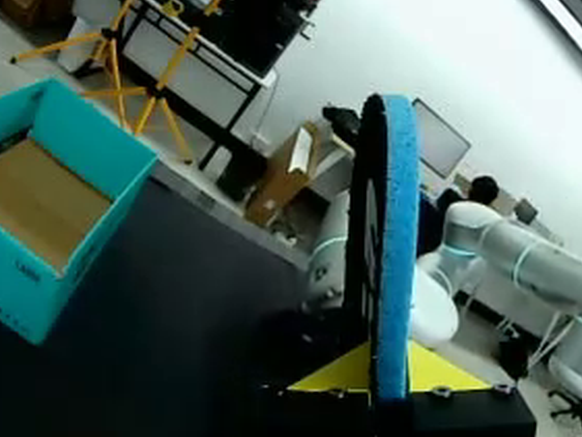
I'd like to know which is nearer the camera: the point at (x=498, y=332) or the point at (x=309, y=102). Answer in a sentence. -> Depth-wise, of the point at (x=498, y=332) and the point at (x=309, y=102), the nearer is the point at (x=309, y=102).
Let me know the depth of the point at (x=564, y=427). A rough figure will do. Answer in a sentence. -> The point at (x=564, y=427) sits 2.9 m from the camera.
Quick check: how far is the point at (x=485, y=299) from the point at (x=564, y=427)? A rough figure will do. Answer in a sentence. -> Measured point to point, the point at (x=485, y=299) and the point at (x=564, y=427) are 1.5 m apart.
